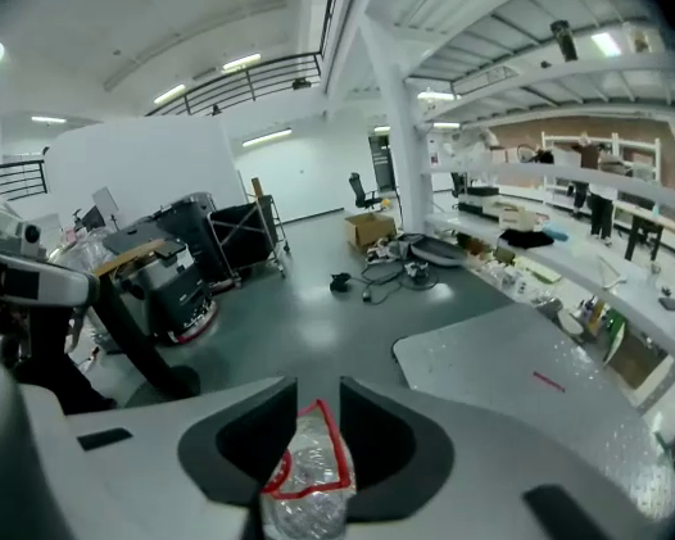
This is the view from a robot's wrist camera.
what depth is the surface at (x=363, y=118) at 466.6 centimeters
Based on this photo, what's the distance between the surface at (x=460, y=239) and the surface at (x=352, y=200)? 418.8 centimeters
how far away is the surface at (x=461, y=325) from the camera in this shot 66.4 centimeters
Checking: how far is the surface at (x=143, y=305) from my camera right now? 94.2 centimeters
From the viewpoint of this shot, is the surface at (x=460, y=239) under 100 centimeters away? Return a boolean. false
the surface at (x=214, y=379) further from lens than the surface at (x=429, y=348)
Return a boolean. true
